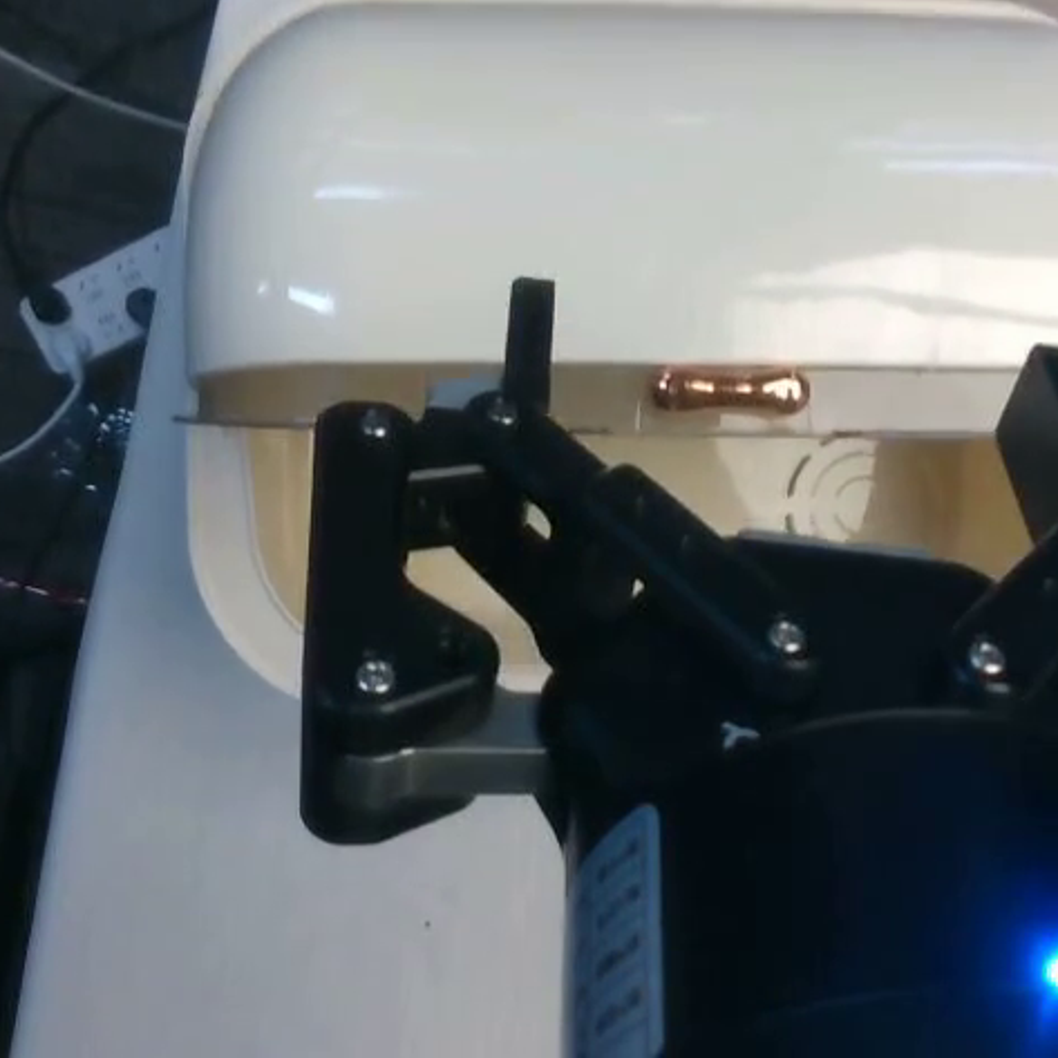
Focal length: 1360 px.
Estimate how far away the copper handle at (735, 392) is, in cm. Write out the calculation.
True size: about 4.3 cm
Opposite edges: (652, 392), (808, 392)
Size in the image = 808 - 652 = 156 px
Distance from the camera = focal length * true size / size in the image = 1360 * 4.3 / 156 = 37.5 cm
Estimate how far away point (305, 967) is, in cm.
65.2
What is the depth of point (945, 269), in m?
0.38
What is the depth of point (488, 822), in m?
0.65
